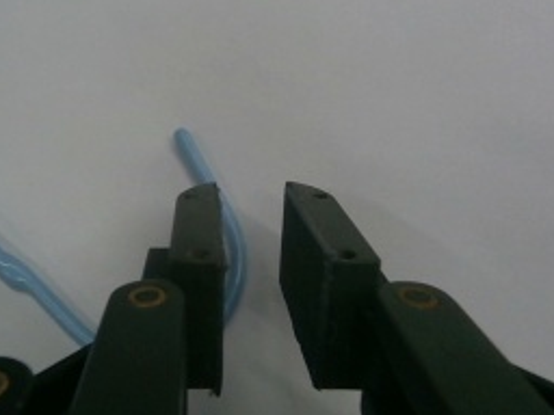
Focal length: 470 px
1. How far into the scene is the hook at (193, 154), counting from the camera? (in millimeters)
127 mm
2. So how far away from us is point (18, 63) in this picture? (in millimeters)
130 mm
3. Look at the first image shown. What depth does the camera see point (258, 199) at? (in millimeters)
126 mm
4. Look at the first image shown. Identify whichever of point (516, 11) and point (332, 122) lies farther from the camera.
point (516, 11)
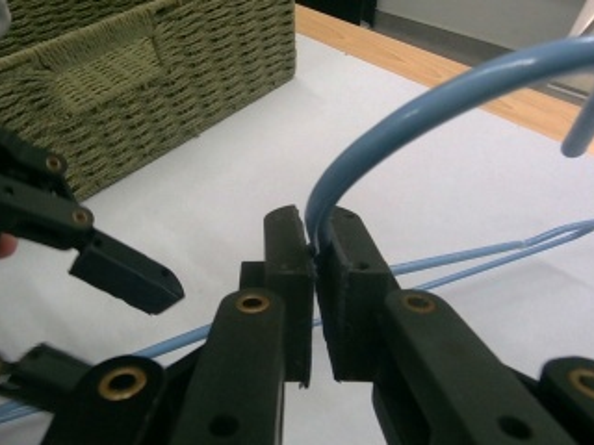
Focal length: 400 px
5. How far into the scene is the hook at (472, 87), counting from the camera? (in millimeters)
63 mm
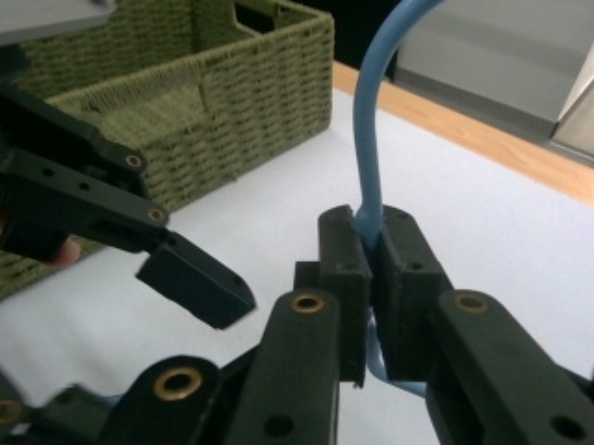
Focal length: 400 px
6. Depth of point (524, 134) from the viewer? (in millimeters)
1657 mm
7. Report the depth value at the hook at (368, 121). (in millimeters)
87 mm
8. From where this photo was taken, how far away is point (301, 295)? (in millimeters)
73 mm
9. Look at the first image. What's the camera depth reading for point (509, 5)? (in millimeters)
159 mm
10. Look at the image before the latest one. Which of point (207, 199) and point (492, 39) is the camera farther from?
point (492, 39)
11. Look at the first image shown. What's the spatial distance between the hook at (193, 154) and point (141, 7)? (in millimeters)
54 mm
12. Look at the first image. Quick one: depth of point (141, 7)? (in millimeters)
142 mm
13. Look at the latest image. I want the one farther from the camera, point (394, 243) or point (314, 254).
point (314, 254)
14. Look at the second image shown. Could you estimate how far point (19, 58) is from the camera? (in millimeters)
242 mm
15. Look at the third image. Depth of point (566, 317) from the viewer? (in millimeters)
274 mm
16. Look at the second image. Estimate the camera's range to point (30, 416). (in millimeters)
218 mm
